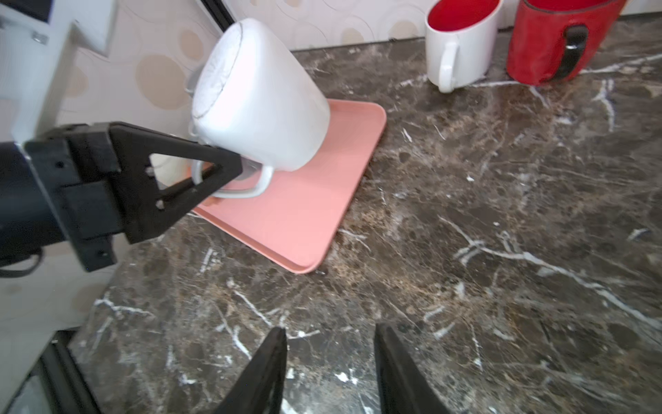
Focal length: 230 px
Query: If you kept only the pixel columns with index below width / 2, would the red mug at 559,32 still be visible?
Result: No.
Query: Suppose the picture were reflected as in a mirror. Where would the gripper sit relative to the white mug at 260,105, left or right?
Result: Left.
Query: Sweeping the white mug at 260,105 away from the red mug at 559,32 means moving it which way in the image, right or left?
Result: Left.
